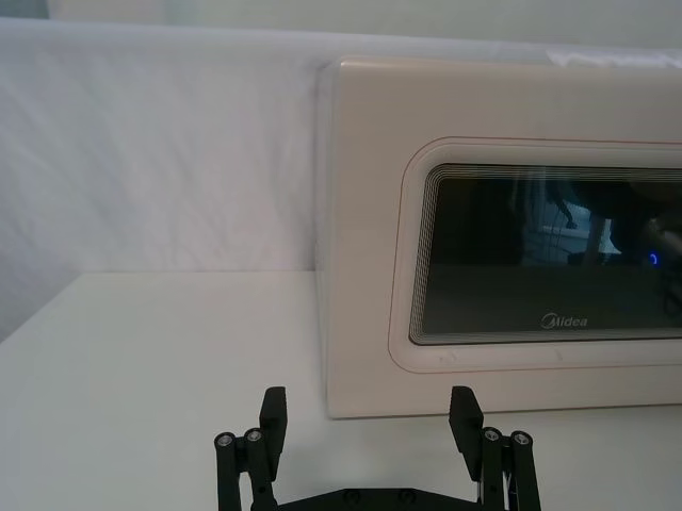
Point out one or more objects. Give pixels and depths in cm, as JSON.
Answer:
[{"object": "door", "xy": [368, 382], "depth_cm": 29.4}]

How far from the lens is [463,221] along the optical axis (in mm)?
258

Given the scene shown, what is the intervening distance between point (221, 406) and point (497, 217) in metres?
0.244

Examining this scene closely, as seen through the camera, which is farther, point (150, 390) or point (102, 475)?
point (150, 390)

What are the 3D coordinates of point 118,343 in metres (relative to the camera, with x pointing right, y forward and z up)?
(-0.215, 0.400, -0.084)

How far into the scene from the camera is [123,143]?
488 mm

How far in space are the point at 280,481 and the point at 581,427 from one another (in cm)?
22.1

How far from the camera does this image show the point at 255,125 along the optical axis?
0.498 meters

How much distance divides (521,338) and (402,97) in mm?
186

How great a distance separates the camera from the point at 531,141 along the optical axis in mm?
236

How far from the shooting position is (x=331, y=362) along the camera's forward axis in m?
0.285

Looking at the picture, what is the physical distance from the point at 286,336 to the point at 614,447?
28.3cm

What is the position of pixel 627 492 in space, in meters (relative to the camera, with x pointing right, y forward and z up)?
(0.176, 0.261, -0.148)

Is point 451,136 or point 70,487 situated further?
point 70,487

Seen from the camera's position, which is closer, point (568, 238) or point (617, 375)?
point (568, 238)

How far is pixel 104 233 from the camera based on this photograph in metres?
0.530

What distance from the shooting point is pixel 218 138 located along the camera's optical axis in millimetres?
500

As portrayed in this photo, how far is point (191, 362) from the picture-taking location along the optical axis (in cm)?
37.7
